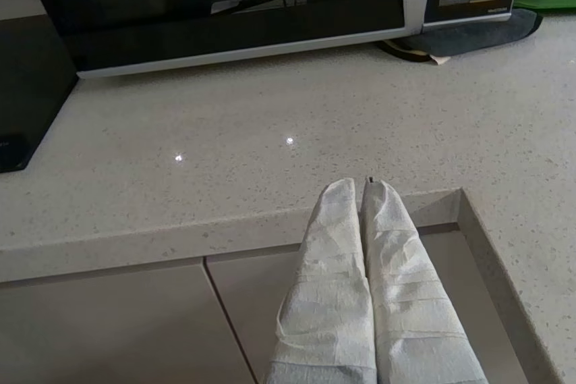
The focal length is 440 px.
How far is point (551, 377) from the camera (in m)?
0.230
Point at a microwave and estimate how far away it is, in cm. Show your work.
Position in the image: (139, 21)
Edges: (54, 25), (449, 25)
Size in pixels = 449 - 54 = 395 px
True size ≈ 41.0 cm
Distance = focal length * true size / size in pixels = 440 * 41.0 / 395 = 45.7 cm
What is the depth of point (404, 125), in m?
0.401
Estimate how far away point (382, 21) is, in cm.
46.0
